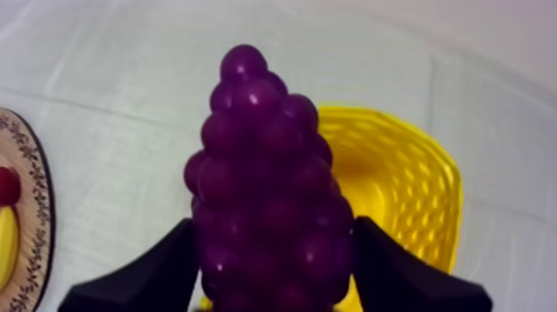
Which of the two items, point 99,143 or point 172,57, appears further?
point 172,57

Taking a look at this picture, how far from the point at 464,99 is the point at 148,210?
1.257ft

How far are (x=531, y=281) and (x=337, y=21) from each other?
1.371ft

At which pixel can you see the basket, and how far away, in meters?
(405, 191), 0.277 meters

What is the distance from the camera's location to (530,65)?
34.2cm

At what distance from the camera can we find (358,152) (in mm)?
282

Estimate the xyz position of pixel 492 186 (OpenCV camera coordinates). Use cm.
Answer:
(24.7, 3.5, 33.0)

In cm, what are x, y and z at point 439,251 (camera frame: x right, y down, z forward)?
(12.0, 7.4, 22.6)

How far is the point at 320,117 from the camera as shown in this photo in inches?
8.90

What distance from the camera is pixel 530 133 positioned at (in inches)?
13.76

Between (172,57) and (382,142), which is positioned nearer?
(382,142)

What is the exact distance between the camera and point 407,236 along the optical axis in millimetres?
273

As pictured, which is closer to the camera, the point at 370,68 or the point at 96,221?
the point at 96,221

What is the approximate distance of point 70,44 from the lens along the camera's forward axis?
32.9 cm

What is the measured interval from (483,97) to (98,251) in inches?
19.19

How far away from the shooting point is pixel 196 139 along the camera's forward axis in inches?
12.46

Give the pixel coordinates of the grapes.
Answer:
(265, 182)

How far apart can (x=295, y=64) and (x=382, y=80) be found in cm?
10.0

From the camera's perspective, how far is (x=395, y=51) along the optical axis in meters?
0.360
